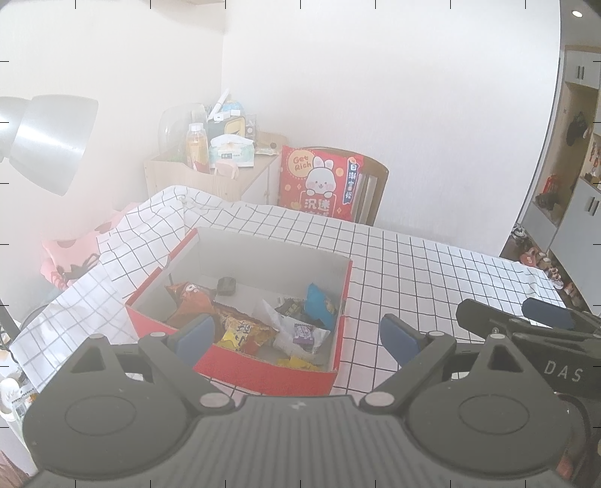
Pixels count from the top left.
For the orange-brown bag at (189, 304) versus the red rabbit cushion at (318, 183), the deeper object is the red rabbit cushion.
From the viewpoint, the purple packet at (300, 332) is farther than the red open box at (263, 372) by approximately 8.5 centimetres.
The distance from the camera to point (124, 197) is 73.1 centimetres.
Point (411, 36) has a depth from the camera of 85.6 centimetres.
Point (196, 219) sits 66.8 centimetres from the camera.
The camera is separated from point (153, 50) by 62.7 centimetres.
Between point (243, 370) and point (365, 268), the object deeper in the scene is point (365, 268).
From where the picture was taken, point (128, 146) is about 68.7 centimetres away.
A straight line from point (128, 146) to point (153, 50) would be 32.9 centimetres long.
